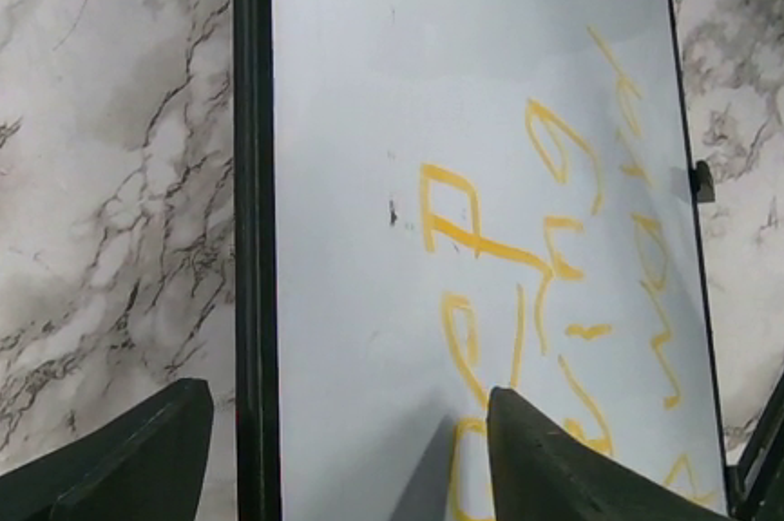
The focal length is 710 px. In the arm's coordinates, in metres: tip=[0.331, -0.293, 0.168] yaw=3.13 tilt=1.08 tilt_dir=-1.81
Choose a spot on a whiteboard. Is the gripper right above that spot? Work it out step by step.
Whiteboard: pixel (484, 217)
Spot straight below the gripper: (340, 407)
Error right in the picture ≈ 0.043 m
Error up in the picture ≈ 0.050 m
Picture right, in the arm's axes = (cos(yaw), sin(yaw)) = (cos(3.13), sin(3.13)) = (-1.000, 0.012)
Picture up, in the arm's axes = (-sin(yaw), cos(yaw)) = (-0.012, -1.000)
Move = error right × picture right + error up × picture up = 0.043 × (-1.000, 0.012) + 0.050 × (-0.012, -1.000) = (-0.044, -0.049) m
Target = tip + move = (0.331, -0.293) + (-0.044, -0.049) = (0.287, -0.342) m
Length of the move = √((-0.044)² + (-0.049)²) = 0.066 m
Lined up (within 0.02 m)? 0.066 ≥ 0.02, so no
